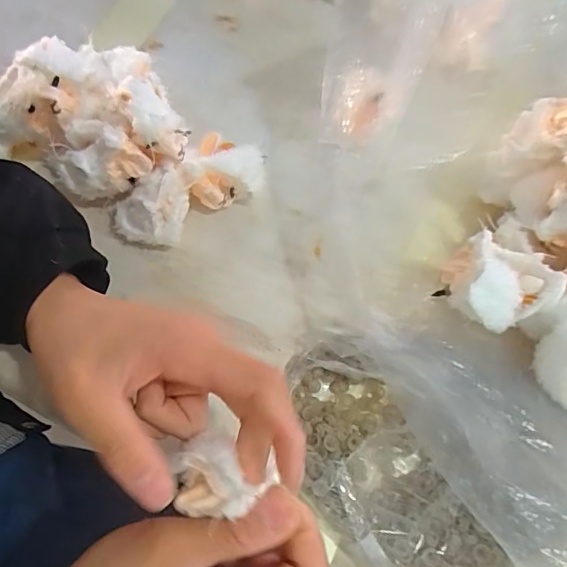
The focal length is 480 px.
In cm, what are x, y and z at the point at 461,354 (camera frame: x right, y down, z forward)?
(10.2, 4.3, 30.1)

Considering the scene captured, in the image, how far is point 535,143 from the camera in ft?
1.071

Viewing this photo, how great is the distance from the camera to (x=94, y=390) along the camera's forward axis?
202mm

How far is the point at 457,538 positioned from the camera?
0.921ft

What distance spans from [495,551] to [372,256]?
0.634ft

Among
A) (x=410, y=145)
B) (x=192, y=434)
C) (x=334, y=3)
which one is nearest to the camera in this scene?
(x=192, y=434)

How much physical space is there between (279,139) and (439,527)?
0.293 meters

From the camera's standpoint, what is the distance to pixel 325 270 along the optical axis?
350 mm

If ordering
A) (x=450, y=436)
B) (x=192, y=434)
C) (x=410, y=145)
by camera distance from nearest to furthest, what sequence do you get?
(x=192, y=434) < (x=450, y=436) < (x=410, y=145)

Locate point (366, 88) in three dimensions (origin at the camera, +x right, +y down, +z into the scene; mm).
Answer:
(57, -140, 380)

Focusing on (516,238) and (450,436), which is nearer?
(450,436)

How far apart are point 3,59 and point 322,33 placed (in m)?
0.267

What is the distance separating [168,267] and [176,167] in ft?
0.215

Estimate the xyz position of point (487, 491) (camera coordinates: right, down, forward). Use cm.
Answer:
(9.9, 10.4, 24.7)

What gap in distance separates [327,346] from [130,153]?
17.2 cm

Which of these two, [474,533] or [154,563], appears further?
[474,533]

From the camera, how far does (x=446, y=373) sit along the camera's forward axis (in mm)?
286

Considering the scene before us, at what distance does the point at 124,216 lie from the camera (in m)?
0.320

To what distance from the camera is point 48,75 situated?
301 mm

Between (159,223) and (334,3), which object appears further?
(334,3)

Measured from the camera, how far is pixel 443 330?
31.0 cm

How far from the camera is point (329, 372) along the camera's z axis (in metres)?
0.309

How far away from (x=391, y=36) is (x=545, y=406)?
0.301 meters
